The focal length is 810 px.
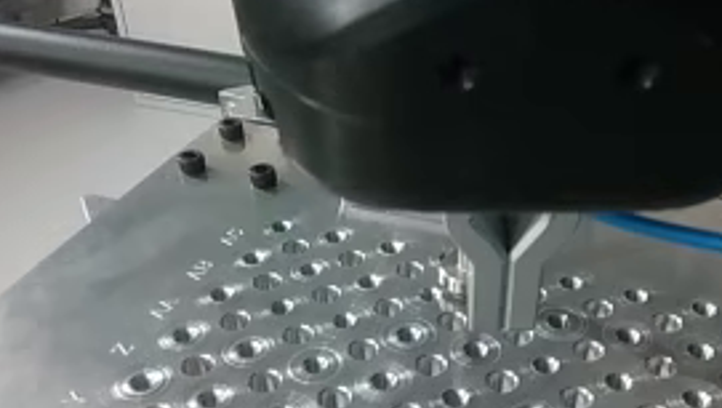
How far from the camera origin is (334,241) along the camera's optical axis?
11.04 inches

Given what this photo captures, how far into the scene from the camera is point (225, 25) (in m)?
1.777

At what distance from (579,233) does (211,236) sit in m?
0.126

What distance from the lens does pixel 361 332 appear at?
0.235 metres

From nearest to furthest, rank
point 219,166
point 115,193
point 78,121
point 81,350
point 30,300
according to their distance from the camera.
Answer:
point 81,350 < point 30,300 < point 219,166 < point 115,193 < point 78,121

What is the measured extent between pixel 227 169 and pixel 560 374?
0.160 m

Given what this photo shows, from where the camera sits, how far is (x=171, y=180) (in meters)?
0.314

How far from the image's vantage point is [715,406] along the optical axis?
0.203 m

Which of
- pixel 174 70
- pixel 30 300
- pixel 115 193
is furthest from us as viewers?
pixel 115 193

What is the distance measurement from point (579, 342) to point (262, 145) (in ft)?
0.534

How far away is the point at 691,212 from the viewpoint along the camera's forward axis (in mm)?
283

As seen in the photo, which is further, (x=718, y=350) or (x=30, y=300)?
(x=30, y=300)

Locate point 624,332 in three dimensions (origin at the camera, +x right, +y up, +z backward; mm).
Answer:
(77, -37, -231)

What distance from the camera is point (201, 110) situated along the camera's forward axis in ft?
6.345

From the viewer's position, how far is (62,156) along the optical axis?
1796 mm

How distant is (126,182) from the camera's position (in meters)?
1.697

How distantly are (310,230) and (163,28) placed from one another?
165.5 centimetres

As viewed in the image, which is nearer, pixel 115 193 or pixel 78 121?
pixel 115 193

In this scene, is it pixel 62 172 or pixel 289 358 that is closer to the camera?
pixel 289 358

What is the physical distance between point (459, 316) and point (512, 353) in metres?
0.022

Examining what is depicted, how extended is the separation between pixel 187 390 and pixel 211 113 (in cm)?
174.9

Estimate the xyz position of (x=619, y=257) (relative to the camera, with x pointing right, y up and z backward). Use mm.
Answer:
(85, -17, -261)

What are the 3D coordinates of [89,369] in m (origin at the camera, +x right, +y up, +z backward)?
(-0.074, -0.045, -0.228)
